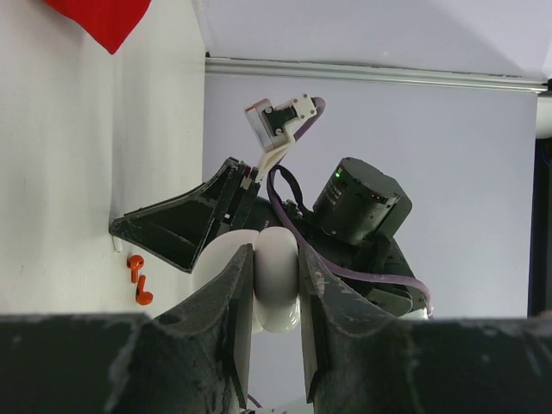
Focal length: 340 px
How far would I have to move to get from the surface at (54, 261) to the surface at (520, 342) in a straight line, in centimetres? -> Roughly 24.1 centimetres.
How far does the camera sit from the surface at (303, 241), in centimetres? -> Roughly 28.8 centimetres.
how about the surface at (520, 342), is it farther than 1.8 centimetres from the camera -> Yes.
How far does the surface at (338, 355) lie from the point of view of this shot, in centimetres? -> Roughly 6.3 centimetres.
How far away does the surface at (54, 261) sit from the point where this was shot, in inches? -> Roughly 8.2 inches.
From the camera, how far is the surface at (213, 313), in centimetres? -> Roughly 7.8 centimetres.
